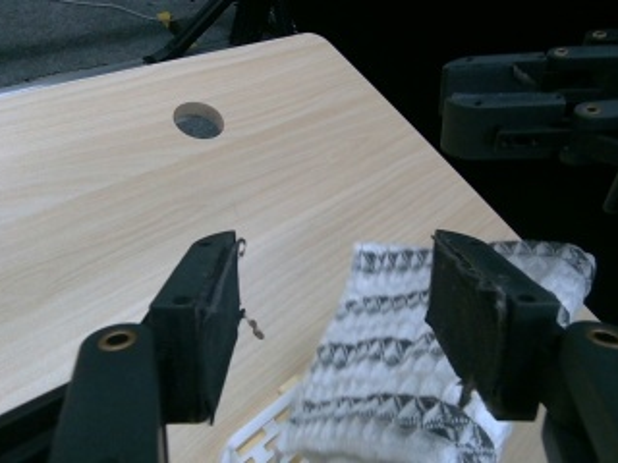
Prompt: I want to know how far the spot at pixel x=18, y=209 is from the camera.
Response: Approx. 11.9 inches

Prompt: Compared to the spot at pixel x=186, y=191, how much farther from the lens is the spot at pixel x=28, y=20?
Response: Approx. 34.0 inches

Prompt: Work out how far the spot at pixel x=155, y=267 is from the camera's viewpoint.
Response: Approx. 12.5 inches

Prompt: The spot at pixel x=10, y=319 — depth?
Response: Approx. 10.4 inches

